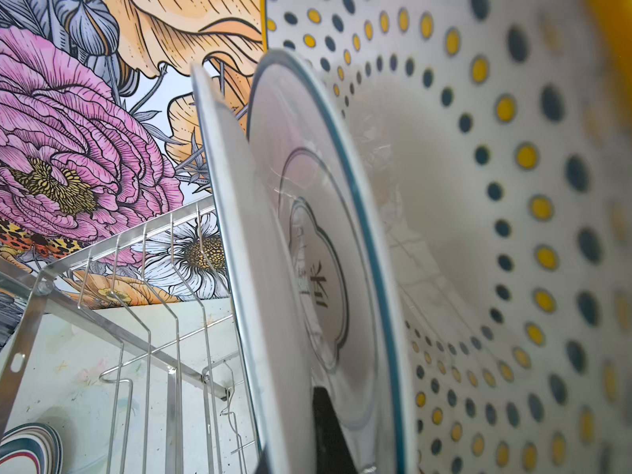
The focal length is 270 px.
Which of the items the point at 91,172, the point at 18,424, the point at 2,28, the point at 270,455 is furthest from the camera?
the point at 18,424

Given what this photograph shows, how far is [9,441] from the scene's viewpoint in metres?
0.413

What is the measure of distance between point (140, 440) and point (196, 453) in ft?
0.364

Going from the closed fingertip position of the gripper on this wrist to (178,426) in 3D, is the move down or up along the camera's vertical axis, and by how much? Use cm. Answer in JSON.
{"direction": "down", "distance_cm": 14.5}

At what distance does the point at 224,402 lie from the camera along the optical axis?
1.403ft

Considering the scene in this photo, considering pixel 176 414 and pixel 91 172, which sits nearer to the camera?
pixel 176 414

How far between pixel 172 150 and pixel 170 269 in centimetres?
25.6

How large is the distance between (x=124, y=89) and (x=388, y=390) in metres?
0.362

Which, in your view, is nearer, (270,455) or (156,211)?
(270,455)

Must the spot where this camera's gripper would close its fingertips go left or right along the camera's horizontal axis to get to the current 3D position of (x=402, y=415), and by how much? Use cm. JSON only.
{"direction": "right", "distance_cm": 2.6}

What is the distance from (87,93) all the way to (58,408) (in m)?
0.546

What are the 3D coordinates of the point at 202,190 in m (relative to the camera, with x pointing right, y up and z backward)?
(-0.162, 0.061, -0.374)

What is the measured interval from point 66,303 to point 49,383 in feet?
1.655

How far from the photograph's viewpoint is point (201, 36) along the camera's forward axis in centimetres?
25.6

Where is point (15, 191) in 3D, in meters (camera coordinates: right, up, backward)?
(-0.435, 0.062, -0.366)

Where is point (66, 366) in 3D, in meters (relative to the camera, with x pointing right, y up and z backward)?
(-0.527, -0.254, -0.520)

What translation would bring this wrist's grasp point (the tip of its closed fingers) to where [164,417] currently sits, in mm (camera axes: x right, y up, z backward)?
(-254, -233, -336)

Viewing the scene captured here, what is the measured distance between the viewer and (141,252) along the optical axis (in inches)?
18.30

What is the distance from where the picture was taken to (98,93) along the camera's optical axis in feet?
0.932

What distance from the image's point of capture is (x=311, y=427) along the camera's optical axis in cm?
6.9

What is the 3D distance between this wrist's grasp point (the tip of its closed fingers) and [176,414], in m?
0.287

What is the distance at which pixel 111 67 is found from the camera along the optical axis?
0.269 m

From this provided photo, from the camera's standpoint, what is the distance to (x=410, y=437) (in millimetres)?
62

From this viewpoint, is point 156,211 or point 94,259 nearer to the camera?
point 94,259

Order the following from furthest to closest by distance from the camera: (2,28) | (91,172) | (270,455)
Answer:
(91,172) > (2,28) > (270,455)

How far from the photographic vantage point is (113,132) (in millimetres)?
314

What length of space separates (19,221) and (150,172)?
26.4cm
